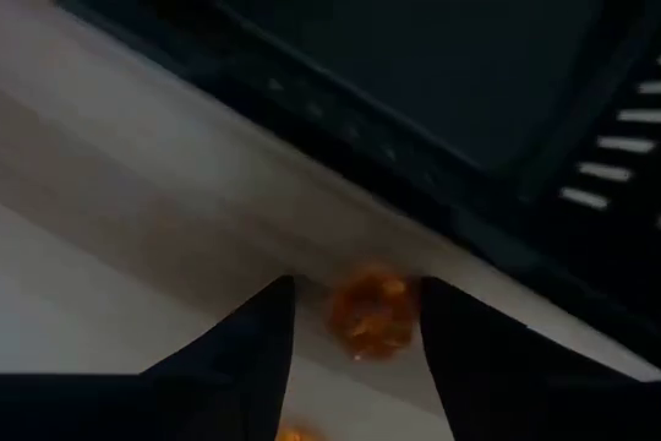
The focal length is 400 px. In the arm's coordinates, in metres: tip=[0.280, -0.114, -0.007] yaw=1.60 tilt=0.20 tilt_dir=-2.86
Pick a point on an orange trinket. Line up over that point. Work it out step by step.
Orange trinket: at (373, 314)
Spot straight below the gripper: (354, 291)
Error right in the image ≈ 0.006 m
Error up in the image ≈ -0.005 m
Image right, in the arm's axes = (cos(yaw), sin(yaw)) = (cos(1.60), sin(1.60)) = (-0.029, 1.000)
Image up, in the arm's axes = (-sin(yaw), cos(yaw)) = (-1.000, -0.029)
Move = error right × image right + error up × image up = 0.006 × (-0.029, 1.000) + (-0.005) × (-1.000, -0.029) = (0.005, 0.006) m
Target = tip + move = (0.280, -0.114) + (0.005, 0.006) = (0.285, -0.108) m
Distance to move = √(0.005² + 0.006²) = 0.008 m
Lined up to begin with (within 0.02 m)? 0.008 < 0.02, so yes
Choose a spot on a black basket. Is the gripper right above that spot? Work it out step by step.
Black basket: at (497, 85)
Spot straight below the gripper: (354, 291)
Error right in the image ≈ 0.035 m
Error up in the image ≈ 0.053 m
Image right, in the arm's axes = (cos(yaw), sin(yaw)) = (cos(1.60), sin(1.60)) = (-0.029, 1.000)
Image up, in the arm's axes = (-sin(yaw), cos(yaw)) = (-1.000, -0.029)
Move = error right × image right + error up × image up = 0.035 × (-0.029, 1.000) + 0.053 × (-1.000, -0.029) = (-0.054, 0.033) m
Target = tip + move = (0.280, -0.114) + (-0.054, 0.033) = (0.226, -0.081) m
Distance to move = √((-0.054)² + 0.033²) = 0.063 m
Lined up (within 0.02 m)? 0.063 ≥ 0.02, so no
